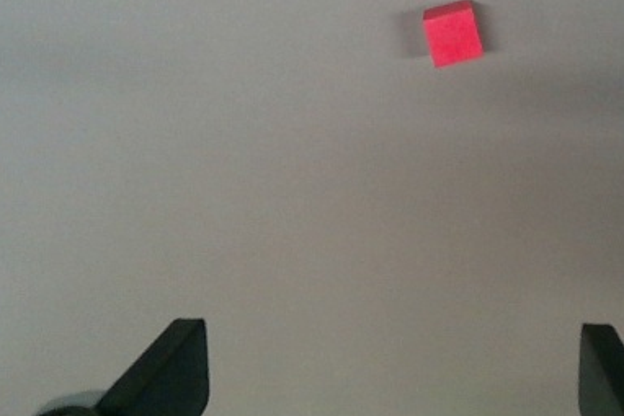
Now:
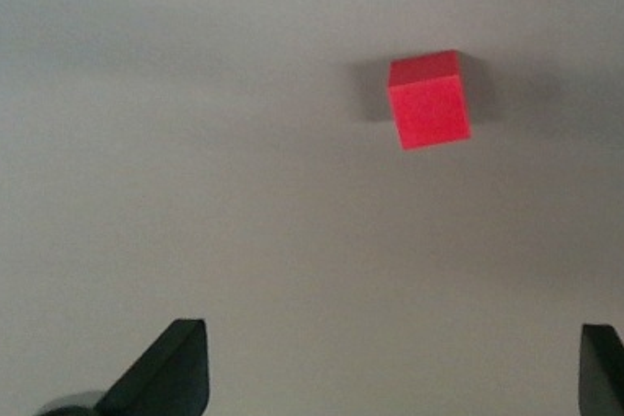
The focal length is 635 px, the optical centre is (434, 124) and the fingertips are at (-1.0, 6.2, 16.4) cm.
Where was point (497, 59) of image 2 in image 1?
[502, 6]
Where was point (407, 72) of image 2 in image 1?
[435, 11]
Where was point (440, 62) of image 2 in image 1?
[459, 5]
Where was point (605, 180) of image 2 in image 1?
[590, 96]
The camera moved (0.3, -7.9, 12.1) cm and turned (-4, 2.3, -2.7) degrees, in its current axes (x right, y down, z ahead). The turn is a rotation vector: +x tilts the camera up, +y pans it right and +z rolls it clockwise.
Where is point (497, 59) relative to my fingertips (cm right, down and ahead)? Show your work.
Same point in image 1: (502, 6)
Lens distortion: small
Corrected for the turn = (502, 6) rotated by (4, -2.3, 2.7) degrees = (484, -37)
Disparity in y = -37 - 59 = -96 px
Pixels from centre = -37 - 124 = -161 px
Depth = (focal length × move down - pixels from centre × move ahead) / disparity = (635 × (-7.9) - (-161) × 12.1) / (-96) = (-5016.5 - (-1948.1)) / (-96) = -3068.4 / (-96) = 32.0 cm
Right of the camera = (x - centre x) × depth / focal length = (497 - 434) × 32.0 / 635 = 3.2 cm
Down from the camera = (y - centre y) × depth / focal length = (59 - 124) × 32.0 / 635 = -3.3 cm
From the fingertips = (right, down, depth) - fingertips = (3.2, -3.3, 32.0) - (-1.0, 6.2, 16.4) = (4.2, -9.5, 15.6) cm
Between the fingers? no
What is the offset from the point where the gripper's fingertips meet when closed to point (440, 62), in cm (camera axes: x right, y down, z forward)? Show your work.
Same point in image 1: (459, 5)
Lens distortion: small
Corrected for the turn = (459, 5) rotated by (4, -2.3, 2.7) degrees = (440, -41)
Disparity in y = -41 - 62 = -103 px
Pixels from centre = -41 - 124 = -165 px
Depth = (focal length × move down - pixels from centre × move ahead) / disparity = (635 × (-7.9) - (-165) × 12.1) / (-103) = (-5016.5 - (-1996.5)) / (-103) = -3020 / (-103) = 29.3 cm
Right of the camera = (x - centre x) × depth / focal length = (440 - 434) × 29.3 / 635 = 0.3 cm
Down from the camera = (y - centre y) × depth / focal length = (62 - 124) × 29.3 / 635 = -2.9 cm
From the fingertips = (right, down, depth) - fingertips = (0.3, -2.9, 29.3) - (-1.0, 6.2, 16.4) = (1.3, -9.1, 12.9) cm
Between the fingers? no
